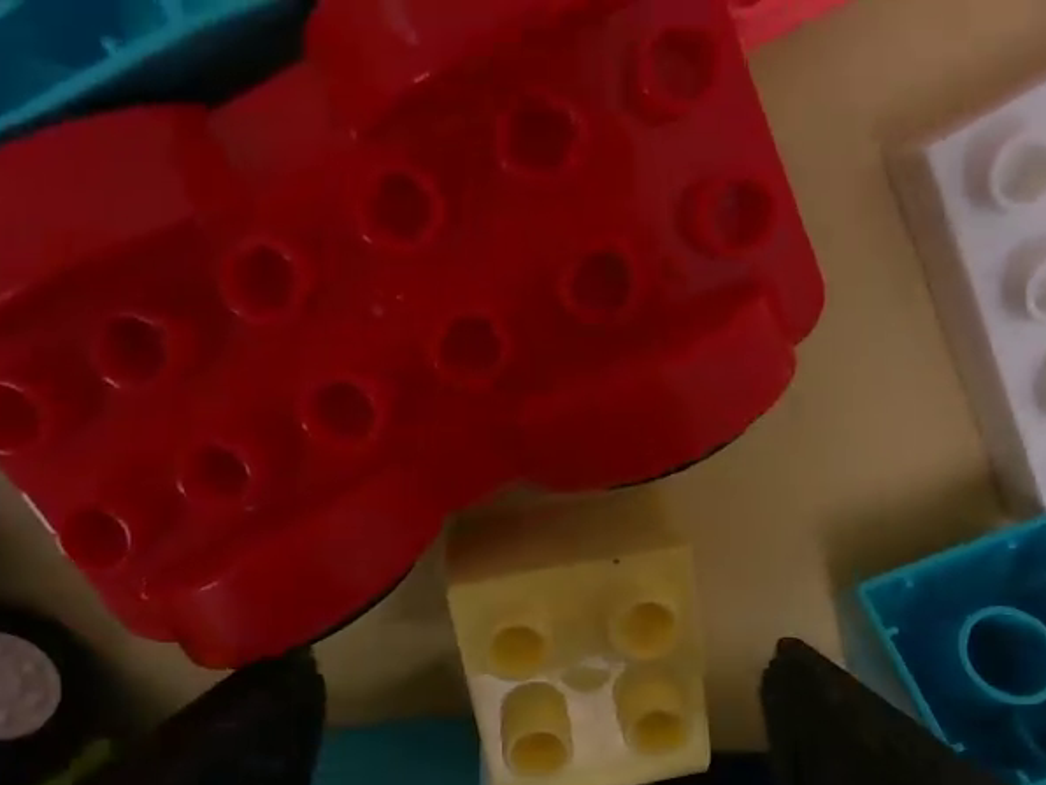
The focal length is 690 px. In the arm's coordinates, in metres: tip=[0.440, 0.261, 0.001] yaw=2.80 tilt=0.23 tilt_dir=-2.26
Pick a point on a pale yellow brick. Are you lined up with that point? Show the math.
Pale yellow brick: pixel (585, 661)
Going straight down, the gripper lands at: (539, 676)
Gap right in the picture: about 0.006 m
Gap up in the picture: about 0.003 m
Picture right, in the arm's axes = (cos(yaw), sin(yaw)) = (cos(2.80), sin(2.80)) = (-0.942, 0.335)
Picture up, in the arm's axes = (-sin(yaw), cos(yaw)) = (-0.335, -0.942)
Move = gap right * picture right + gap up * picture up = 0.006 * (-0.942, 0.335) + 0.003 * (-0.335, -0.942) = (-0.007, -0.001) m
New position = tip + move = (0.440, 0.261) + (-0.007, -0.001) = (0.433, 0.260) m
Length of the move = sqrt((-0.007)^2 + (-0.001)^2) = 0.007 m
Lined up (within 0.02 m)? 0.007 < 0.02, so yes
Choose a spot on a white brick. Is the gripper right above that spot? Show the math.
White brick: pixel (1013, 266)
Going straight down, the gripper lands at: (539, 676)
Gap right in the picture: about 0.068 m
Gap up in the picture: about 0.055 m
Picture right, in the arm's axes = (cos(yaw), sin(yaw)) = (cos(2.80), sin(2.80)) = (-0.942, 0.335)
Picture up, in the arm's axes = (-sin(yaw), cos(yaw)) = (-0.335, -0.942)
Move = gap right * picture right + gap up * picture up = 0.068 * (-0.942, 0.335) + 0.055 * (-0.335, -0.942) = (-0.082, -0.029) m
New position = tip + move = (0.440, 0.261) + (-0.082, -0.029) = (0.358, 0.232) m
Length of the move = sqrt((-0.082)^2 + (-0.029)^2) = 0.087 m
Lined up (within 0.02 m)? 0.087 >= 0.02, so no
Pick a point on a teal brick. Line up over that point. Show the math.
Teal brick: pixel (994, 648)
Going straight down, the gripper lands at: (539, 676)
Gap right in the picture: about 0.071 m
Gap up in the picture: about -0.002 m
Picture right, in the arm's axes = (cos(yaw), sin(yaw)) = (cos(2.80), sin(2.80)) = (-0.942, 0.335)
Picture up, in the arm's axes = (-sin(yaw), cos(yaw)) = (-0.335, -0.942)
Move = gap right * picture right + gap up * picture up = 0.071 * (-0.942, 0.335) + (-0.002) * (-0.335, -0.942) = (-0.066, 0.026) m
New position = tip + move = (0.440, 0.261) + (-0.066, 0.026) = (0.374, 0.287) m
Length of the move = sqrt((-0.066)^2 + 0.026^2) = 0.071 m
Lined up already (within 0.02 m)? 0.071 >= 0.02, so no
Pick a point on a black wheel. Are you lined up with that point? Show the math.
Black wheel: pixel (14, 691)
Going straight down, the gripper lands at: (539, 676)
Gap right in the picture: about -0.073 m
Gap up in the picture: about -0.001 m
Picture right, in the arm's axes = (cos(yaw), sin(yaw)) = (cos(2.80), sin(2.80)) = (-0.942, 0.335)
Picture up, in the arm's axes = (-sin(yaw), cos(yaw)) = (-0.335, -0.942)
Move = gap right * picture right + gap up * picture up = -0.073 * (-0.942, 0.335) + (-0.001) * (-0.335, -0.942) = (0.069, -0.024) m
New position = tip + move = (0.440, 0.261) + (0.069, -0.024) = (0.509, 0.237) m
Length of the move = sqrt(0.069^2 + (-0.024)^2) = 0.073 m
Lined up (within 0.02 m)? 0.073 >= 0.02, so no
